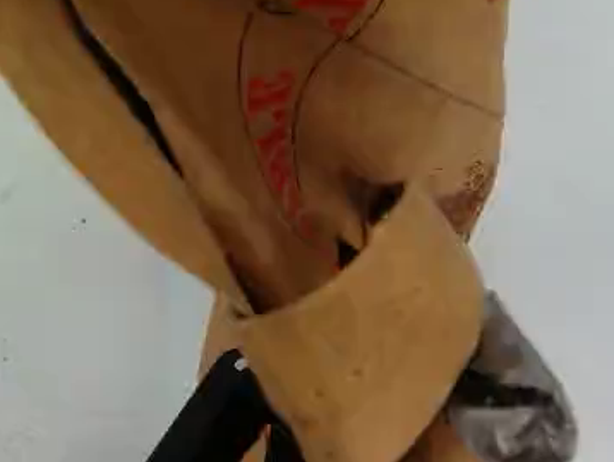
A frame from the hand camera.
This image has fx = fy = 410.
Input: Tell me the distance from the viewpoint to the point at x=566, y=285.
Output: It's about 60.4 cm away.
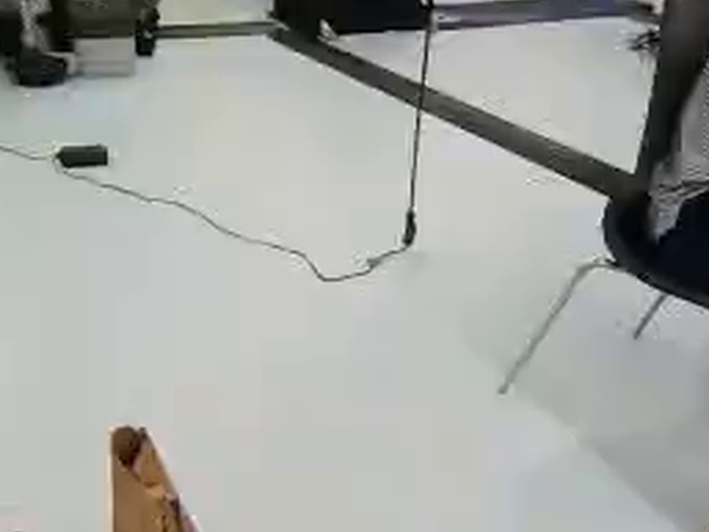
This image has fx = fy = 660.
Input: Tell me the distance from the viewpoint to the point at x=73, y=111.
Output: It's about 328.5 cm away.
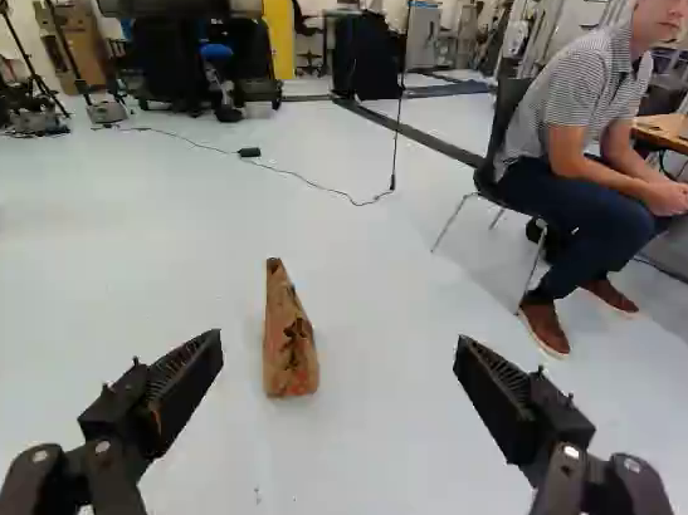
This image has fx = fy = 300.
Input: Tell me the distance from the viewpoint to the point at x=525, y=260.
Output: It's about 170.6 cm away.
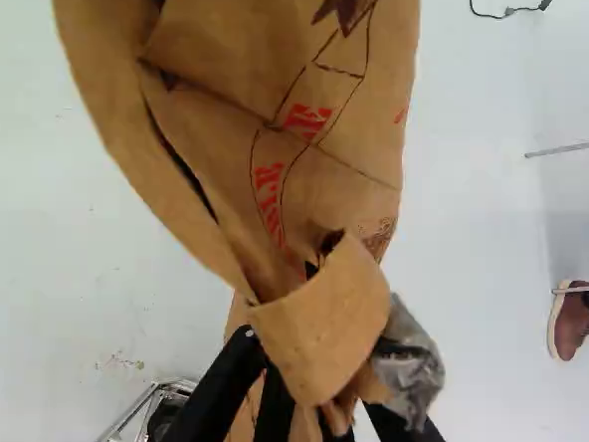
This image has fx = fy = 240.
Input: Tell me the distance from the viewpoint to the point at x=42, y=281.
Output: It's about 71.7 cm away.
